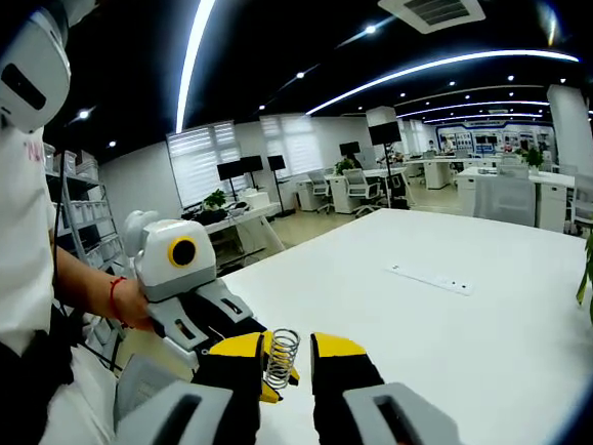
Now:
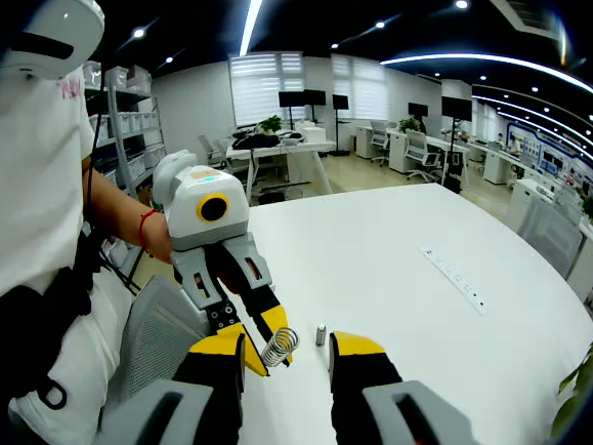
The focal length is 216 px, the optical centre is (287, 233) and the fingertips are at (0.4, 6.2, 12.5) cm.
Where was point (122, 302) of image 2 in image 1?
[105, 380]
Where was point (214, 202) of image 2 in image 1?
[183, 245]
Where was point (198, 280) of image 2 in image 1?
[180, 326]
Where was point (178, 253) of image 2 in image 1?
[155, 304]
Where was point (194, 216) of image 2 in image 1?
[166, 261]
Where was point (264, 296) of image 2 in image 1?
[250, 326]
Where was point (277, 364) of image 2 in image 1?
[284, 385]
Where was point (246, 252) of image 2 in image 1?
[220, 295]
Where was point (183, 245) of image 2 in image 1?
[159, 295]
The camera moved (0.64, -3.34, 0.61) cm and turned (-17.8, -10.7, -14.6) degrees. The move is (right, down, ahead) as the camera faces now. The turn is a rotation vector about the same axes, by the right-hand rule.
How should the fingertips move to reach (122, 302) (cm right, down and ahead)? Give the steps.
Same point in image 1: (105, 380)
Lens distortion: too large to triangulate
Estimated depth ≈ 23.1 cm
Right of the camera ≈ -23.7 cm
Down from the camera ≈ 9.9 cm
Offset = (right, down, depth) - fingertips = (-23.7, 9.9, 23.1) - (0.4, 6.2, 12.5) = (-24.1, 3.7, 10.6) cm
Would closing now pinch that exact spot? no
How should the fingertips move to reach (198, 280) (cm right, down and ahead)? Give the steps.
Same point in image 1: (180, 326)
Lens distortion: too large to triangulate
Estimated depth ≈ 17.2 cm
Right of the camera ≈ -7.7 cm
Down from the camera ≈ 4.0 cm
Offset = (right, down, depth) - fingertips = (-7.7, 4.0, 17.2) - (0.4, 6.2, 12.5) = (-8.1, -2.2, 4.7) cm
Would closing now pinch that exact spot? no
